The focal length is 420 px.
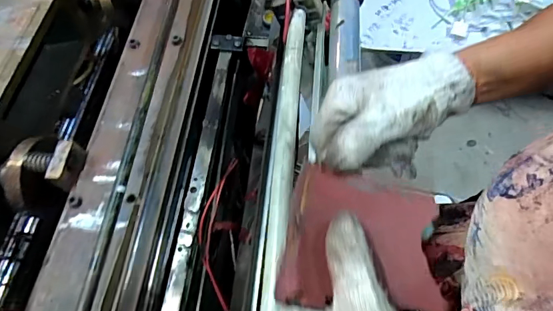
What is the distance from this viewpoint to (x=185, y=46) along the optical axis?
36.4cm

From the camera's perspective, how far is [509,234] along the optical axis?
0.268m

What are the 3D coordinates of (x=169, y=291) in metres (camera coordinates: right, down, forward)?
(-0.121, 0.153, 0.487)

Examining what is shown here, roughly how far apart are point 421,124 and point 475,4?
1.298m

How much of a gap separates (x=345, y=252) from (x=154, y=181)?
0.142 metres

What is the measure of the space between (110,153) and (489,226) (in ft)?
0.889

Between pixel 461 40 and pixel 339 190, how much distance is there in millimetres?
1289

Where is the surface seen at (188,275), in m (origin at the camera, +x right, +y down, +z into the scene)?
(-0.102, 0.139, 0.501)

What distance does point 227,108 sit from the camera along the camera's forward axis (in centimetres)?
63.5

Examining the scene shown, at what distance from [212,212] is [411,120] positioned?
0.915ft

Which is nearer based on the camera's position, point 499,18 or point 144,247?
point 144,247

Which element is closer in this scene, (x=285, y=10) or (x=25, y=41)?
(x=25, y=41)

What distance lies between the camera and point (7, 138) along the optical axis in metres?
0.343

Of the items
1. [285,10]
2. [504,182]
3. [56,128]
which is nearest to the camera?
[504,182]

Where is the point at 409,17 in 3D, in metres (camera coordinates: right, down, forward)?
(0.467, -0.484, 1.457)

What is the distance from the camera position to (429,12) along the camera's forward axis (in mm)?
1465

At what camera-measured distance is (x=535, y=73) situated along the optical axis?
14.02 inches

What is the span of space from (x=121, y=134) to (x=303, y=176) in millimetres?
140

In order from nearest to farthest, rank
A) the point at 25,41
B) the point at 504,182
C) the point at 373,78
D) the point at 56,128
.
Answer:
the point at 504,182, the point at 373,78, the point at 25,41, the point at 56,128

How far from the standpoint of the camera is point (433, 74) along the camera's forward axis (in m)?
0.319

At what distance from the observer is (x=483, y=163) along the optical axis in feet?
4.807

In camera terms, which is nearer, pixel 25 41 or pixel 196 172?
pixel 25 41

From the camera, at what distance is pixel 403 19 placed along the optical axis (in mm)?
1463
